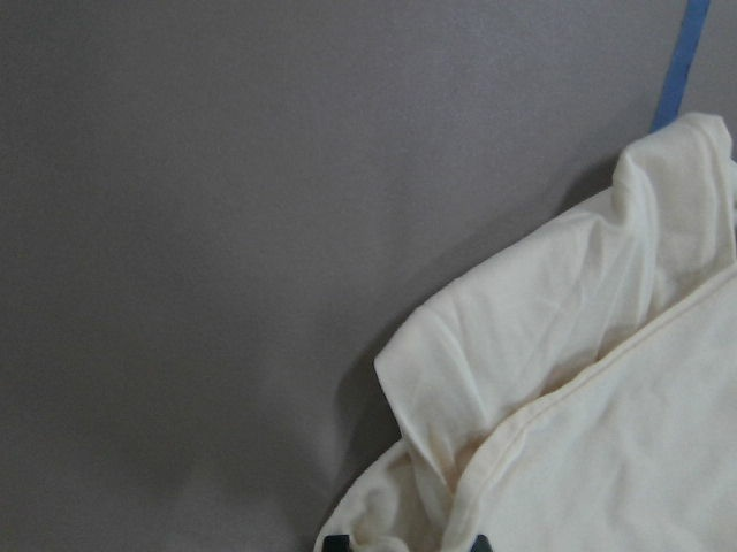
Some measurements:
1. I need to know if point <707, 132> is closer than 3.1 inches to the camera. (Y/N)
N.
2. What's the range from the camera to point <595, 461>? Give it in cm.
18.0 centimetres.
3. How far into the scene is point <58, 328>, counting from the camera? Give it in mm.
135 millimetres.
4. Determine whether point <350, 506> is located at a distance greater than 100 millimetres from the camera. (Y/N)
Y.
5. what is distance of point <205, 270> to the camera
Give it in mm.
146 millimetres.
